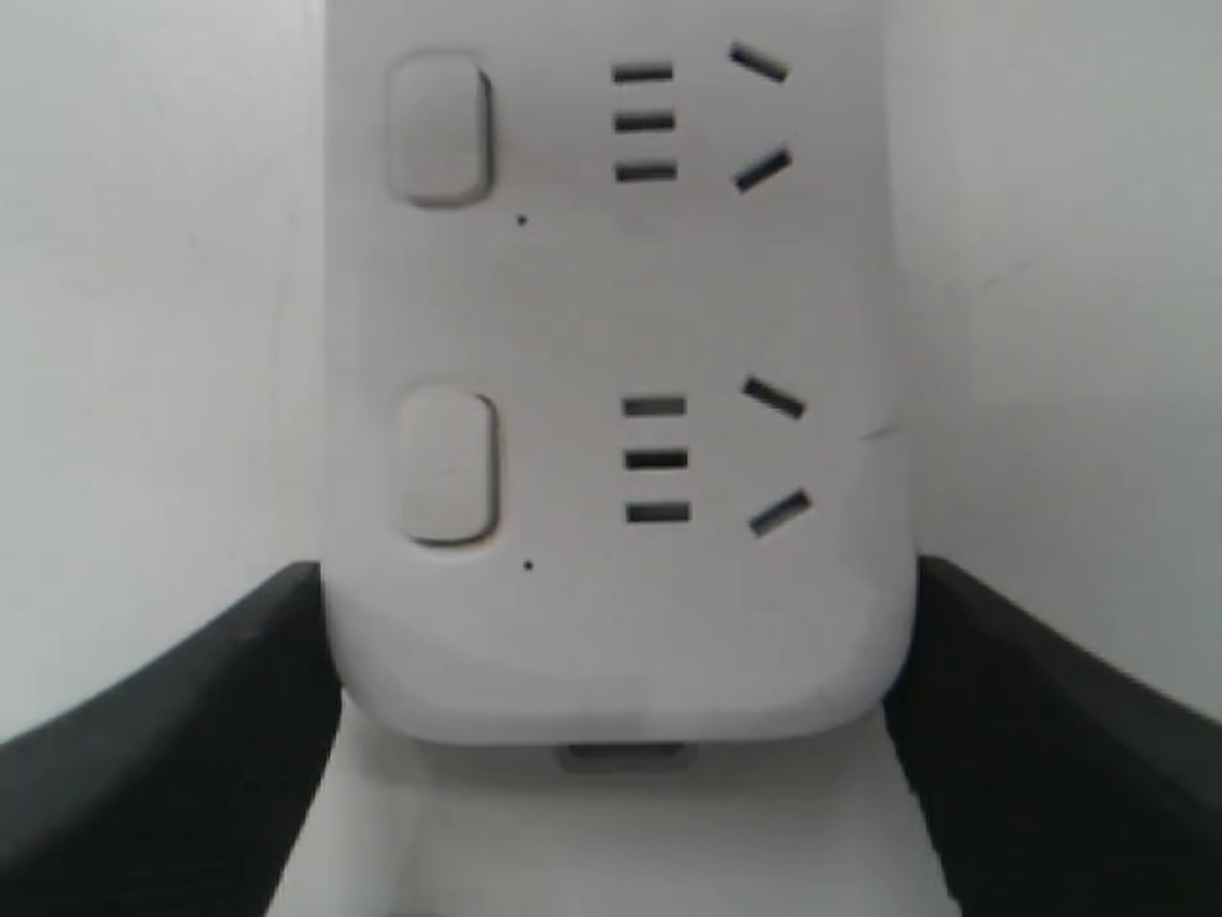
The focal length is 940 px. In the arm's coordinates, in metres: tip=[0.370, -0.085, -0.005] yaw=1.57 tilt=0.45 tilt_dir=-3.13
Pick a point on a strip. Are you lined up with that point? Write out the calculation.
Strip: at (611, 344)
Spot straight below the gripper: (620, 666)
Offset right in the picture ≈ -0.001 m
Offset up in the picture ≈ 0.038 m
Picture right, in the arm's axes = (cos(yaw), sin(yaw)) = (cos(1.57), sin(1.57)) = (0.001, 1.000)
Picture up, in the arm's axes = (-sin(yaw), cos(yaw)) = (-1.000, 0.001)
Move = offset right × picture right + offset up × picture up = -0.001 × (0.001, 1.000) + 0.038 × (-1.000, 0.001) = (-0.038, -0.001) m
New position = tip + move = (0.370, -0.085) + (-0.038, -0.001) = (0.332, -0.086) m
Distance to move = √((-0.038)² + (-0.001)²) = 0.038 m
Lined up (within 0.02 m)? 0.038 ≥ 0.02, so no
